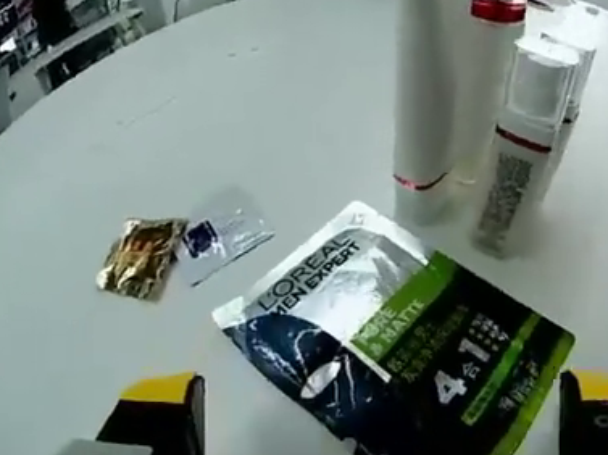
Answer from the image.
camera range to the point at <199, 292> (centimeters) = 20.2
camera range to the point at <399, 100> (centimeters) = 15.3
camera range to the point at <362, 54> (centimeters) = 41.4
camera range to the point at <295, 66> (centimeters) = 40.7
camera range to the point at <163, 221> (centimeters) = 24.6
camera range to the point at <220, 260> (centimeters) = 21.6
